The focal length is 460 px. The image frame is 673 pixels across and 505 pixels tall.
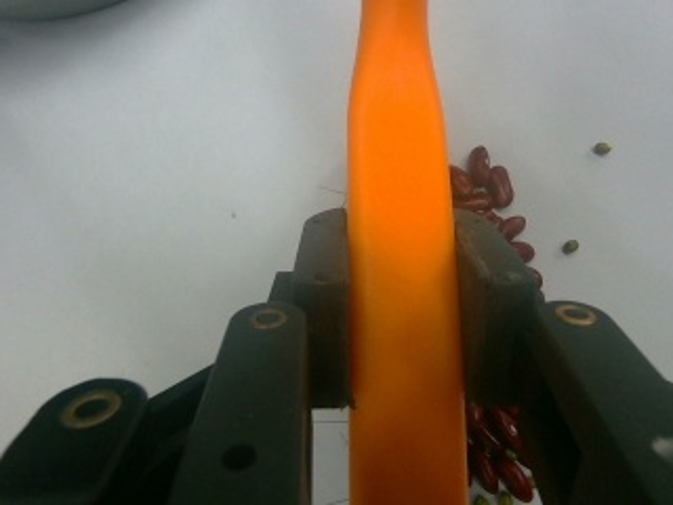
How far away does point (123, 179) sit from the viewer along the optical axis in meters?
0.188

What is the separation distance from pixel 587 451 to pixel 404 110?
6.0cm

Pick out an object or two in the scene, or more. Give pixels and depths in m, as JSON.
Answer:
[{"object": "orange handle", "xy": [390, 261], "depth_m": 0.082}]

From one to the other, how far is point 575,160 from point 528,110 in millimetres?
25

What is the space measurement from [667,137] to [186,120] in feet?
0.591

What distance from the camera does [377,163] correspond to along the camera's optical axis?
80 millimetres

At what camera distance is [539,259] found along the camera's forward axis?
150 millimetres

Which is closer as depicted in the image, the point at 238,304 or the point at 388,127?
the point at 388,127

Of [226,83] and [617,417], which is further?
[226,83]

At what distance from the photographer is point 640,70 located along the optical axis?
0.158 metres

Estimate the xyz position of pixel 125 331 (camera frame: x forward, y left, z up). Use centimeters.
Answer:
(17.3, 7.8, -2.9)

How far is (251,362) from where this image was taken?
0.065 m

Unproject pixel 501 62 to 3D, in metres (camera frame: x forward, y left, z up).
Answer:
(0.169, -0.062, 0.072)

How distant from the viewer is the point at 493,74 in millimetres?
168

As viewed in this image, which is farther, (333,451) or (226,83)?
(226,83)

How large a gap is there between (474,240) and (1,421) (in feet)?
0.610

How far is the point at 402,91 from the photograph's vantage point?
0.082 m

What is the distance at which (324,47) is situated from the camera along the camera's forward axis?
0.605 ft
